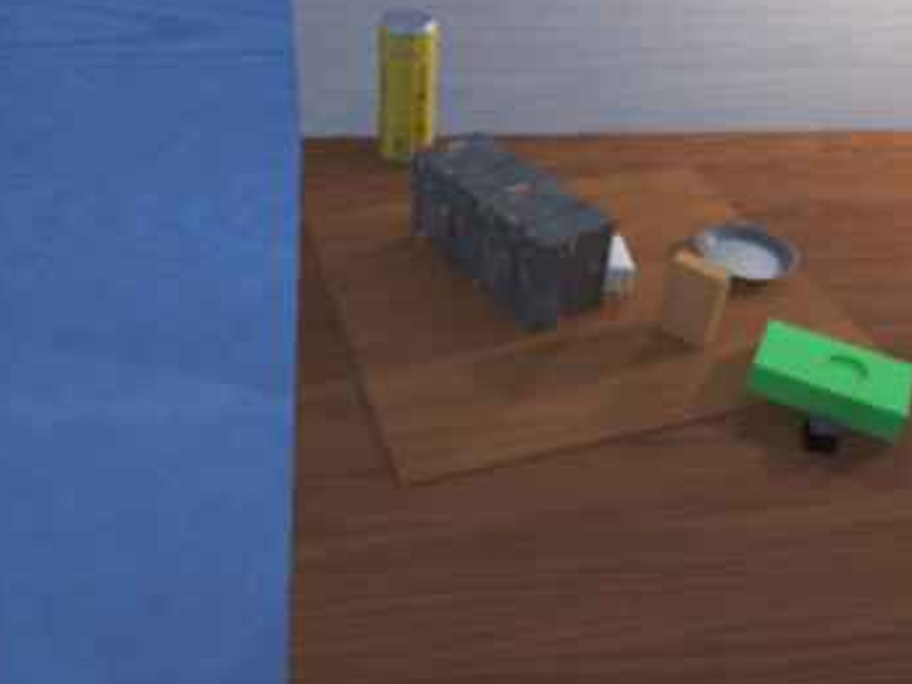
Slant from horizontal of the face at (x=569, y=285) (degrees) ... 90
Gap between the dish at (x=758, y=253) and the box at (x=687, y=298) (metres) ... 0.069
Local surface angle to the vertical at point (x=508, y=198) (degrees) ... 89
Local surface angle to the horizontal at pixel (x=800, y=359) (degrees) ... 0
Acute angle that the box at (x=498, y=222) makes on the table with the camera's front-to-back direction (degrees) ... 39
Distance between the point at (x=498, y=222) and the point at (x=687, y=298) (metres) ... 0.149
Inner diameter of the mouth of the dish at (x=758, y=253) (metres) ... 0.080
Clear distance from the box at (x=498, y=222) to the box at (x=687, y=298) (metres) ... 0.045
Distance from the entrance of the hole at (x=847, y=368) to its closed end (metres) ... 0.004
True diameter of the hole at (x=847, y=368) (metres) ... 0.029
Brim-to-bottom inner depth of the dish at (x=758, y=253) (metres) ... 0.010
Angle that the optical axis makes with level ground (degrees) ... 40
